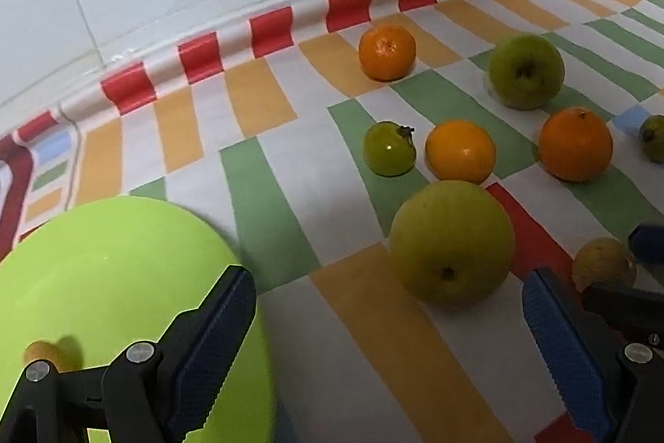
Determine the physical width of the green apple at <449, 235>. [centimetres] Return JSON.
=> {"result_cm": 4.7}
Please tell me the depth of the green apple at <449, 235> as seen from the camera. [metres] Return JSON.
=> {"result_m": 0.138}
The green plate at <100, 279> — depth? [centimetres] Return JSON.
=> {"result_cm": 16.8}
